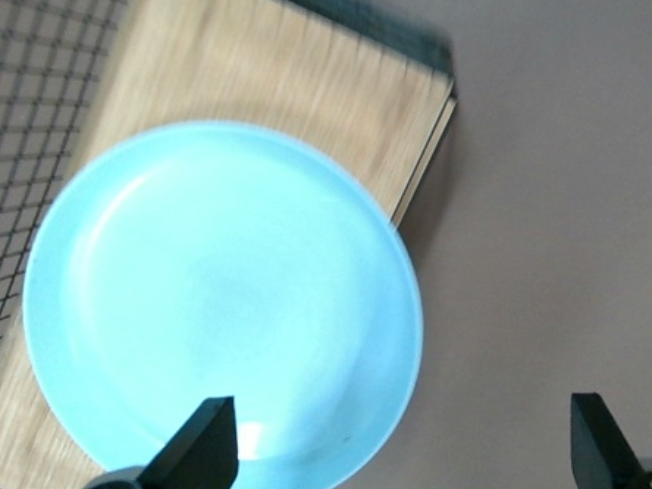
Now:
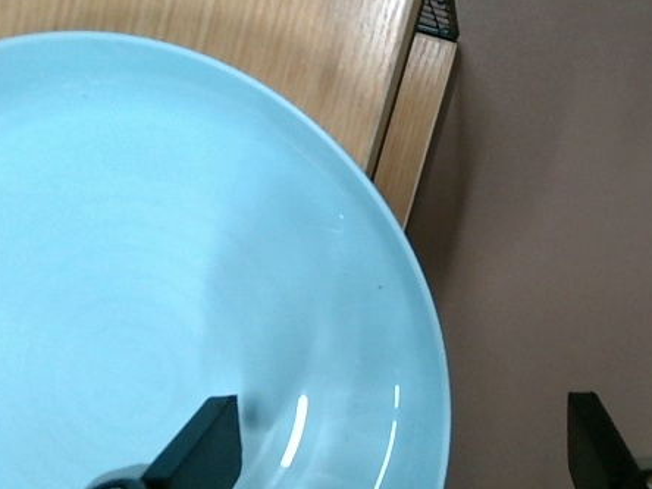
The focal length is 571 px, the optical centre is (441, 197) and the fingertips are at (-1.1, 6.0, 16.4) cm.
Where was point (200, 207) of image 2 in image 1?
[295, 225]
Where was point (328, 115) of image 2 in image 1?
[374, 182]
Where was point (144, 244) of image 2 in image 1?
[259, 240]
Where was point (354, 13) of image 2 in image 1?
[399, 127]
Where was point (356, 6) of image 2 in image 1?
[400, 123]
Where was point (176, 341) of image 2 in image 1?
[269, 296]
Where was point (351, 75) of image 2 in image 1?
[391, 162]
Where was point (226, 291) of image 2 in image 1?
[302, 276]
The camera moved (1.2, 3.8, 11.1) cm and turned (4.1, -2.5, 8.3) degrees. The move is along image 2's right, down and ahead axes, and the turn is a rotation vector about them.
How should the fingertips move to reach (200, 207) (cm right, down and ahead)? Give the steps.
Same point in image 1: (295, 225)
Lens distortion: small
Corrected for the turn = (295, 225) rotated by (-4.1, 2.5, -8.3) degrees = (329, 285)
Disparity in x = 329 - 200 = 129 px
Pixels from centre = 329 - 441 = -112 px
Depth = (focal length * move right - pixels from centre * move ahead) / disparity = (571 * 1.2 - (-112) * 11.1) / 129 = (685.2 - (-1243.2)) / 129 = 1928.4 / 129 = 14.9 cm
Right of the camera = (x - centre x) * depth / focal length = (200 - 441) * 14.9 / 571 = -6.3 cm
Down from the camera = (y - centre y) * depth / focal length = (207 - 197) * 14.9 / 571 = 0.3 cm
Offset = (right, down, depth) - fingertips = (-6.3, 0.3, 14.9) - (-1.1, 6.0, 16.4) = (-5.2, -5.7, -1.5) cm
Would the fingertips close on that exact spot? no
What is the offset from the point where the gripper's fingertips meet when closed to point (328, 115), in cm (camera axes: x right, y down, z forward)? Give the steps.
Same point in image 1: (374, 182)
Lens distortion: small
Corrected for the turn = (374, 182) rotated by (-4.1, 2.5, -8.3) degrees = (400, 231)
Disparity in y = 231 - 115 = 116 px
Pixels from centre = 231 - 197 = 34 px
Depth = (focal length * move down - pixels from centre * move ahead) / disparity = (571 * 3.8 - 34 * 11.1) / 116 = (2169.8 - 377.4) / 116 = 1792.4 / 116 = 15.5 cm
Right of the camera = (x - centre x) * depth / focal length = (328 - 441) * 15.5 / 571 = -3.1 cm
Down from the camera = (y - centre y) * depth / focal length = (115 - 197) * 15.5 / 571 = -2.2 cm
Offset = (right, down, depth) - fingertips = (-3.1, -2.2, 15.5) - (-1.1, 6.0, 16.4) = (-2.0, -8.2, -0.9) cm
Would the fingertips close on that exact spot? no
